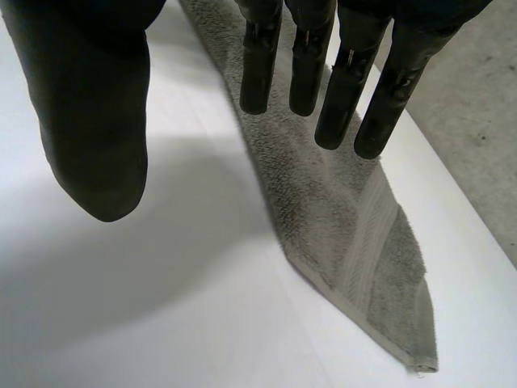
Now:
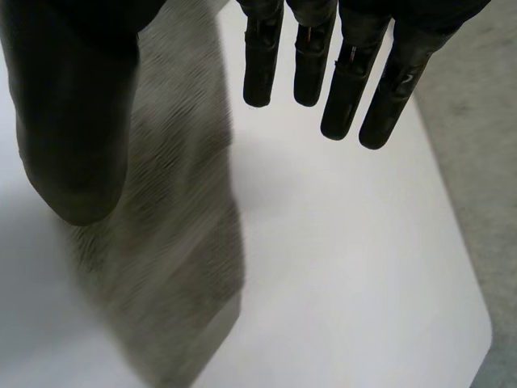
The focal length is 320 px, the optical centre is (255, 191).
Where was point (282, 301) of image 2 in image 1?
out of view
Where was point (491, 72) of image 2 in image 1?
[503, 98]
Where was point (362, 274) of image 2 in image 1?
[465, 363]
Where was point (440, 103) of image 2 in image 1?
[455, 137]
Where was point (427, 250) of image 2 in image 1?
[504, 305]
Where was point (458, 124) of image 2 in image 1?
[481, 155]
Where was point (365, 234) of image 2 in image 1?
[447, 305]
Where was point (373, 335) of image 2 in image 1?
out of view
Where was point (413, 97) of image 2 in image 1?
[424, 135]
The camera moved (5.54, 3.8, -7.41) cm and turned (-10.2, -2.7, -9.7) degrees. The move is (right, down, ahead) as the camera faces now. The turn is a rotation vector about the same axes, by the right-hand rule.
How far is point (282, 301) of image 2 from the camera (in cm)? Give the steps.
In image 1: out of view, so can't triangulate
Estimated depth ≈ 30.1 cm
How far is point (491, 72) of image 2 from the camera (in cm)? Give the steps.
In image 1: (503, 98)
Lens distortion: small
With the camera's turn undone = (503, 98) rotated by (10.2, 2.7, 9.7) degrees = (563, 78)
Shift in x = 563 - 491 = 72 px
Pixels from centre = 563 - 255 = 308 px
Depth = (focal length × move right - pixels from centre × move ahead) / shift = (320 × 5.54 - 308 × (-7.41)) / 72 = (1772.8 - (-2282.28)) / 72 = 4055.08 / 72 = 56.3 cm
